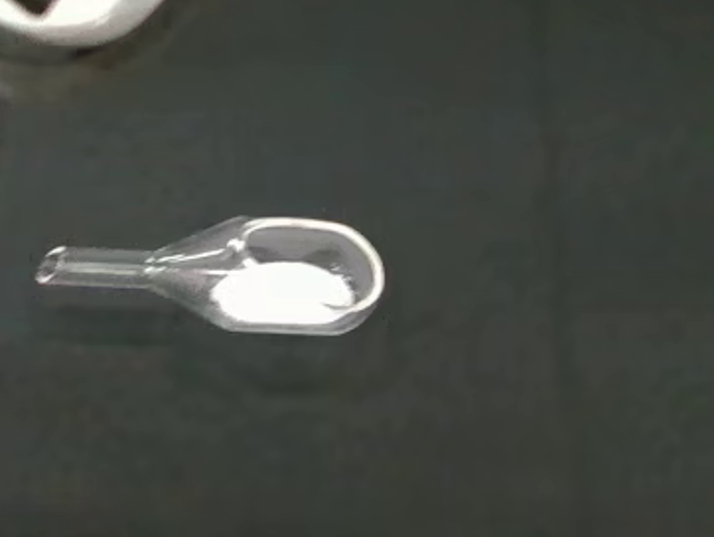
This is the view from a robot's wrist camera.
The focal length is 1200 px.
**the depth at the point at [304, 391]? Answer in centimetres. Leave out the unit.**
37.0

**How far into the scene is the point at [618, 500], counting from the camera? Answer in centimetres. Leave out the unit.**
35.6

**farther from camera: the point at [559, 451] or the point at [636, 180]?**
point at [636, 180]

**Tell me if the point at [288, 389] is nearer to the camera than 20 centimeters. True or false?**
false

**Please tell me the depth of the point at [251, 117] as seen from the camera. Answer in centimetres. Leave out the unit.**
43.1

